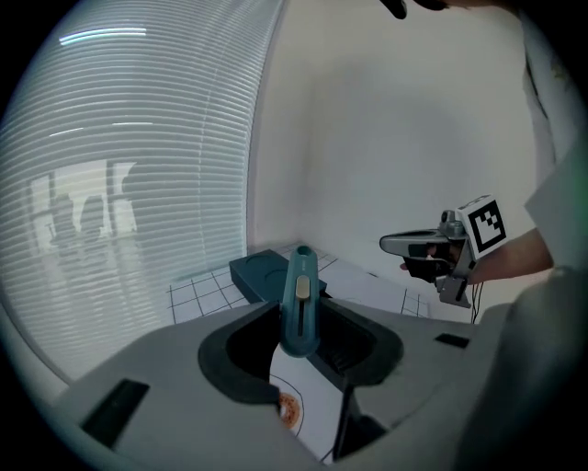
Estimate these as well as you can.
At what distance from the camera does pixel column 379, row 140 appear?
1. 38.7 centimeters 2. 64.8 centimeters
1.
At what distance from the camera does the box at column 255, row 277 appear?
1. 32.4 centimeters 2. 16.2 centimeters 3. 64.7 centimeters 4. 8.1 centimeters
1.
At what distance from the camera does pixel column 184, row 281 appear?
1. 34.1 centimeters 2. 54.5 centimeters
1.
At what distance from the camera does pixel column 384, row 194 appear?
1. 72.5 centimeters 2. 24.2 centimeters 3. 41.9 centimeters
3.
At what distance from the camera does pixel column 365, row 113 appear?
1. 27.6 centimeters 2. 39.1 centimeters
2.
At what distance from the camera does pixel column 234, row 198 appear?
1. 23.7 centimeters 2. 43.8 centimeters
2.
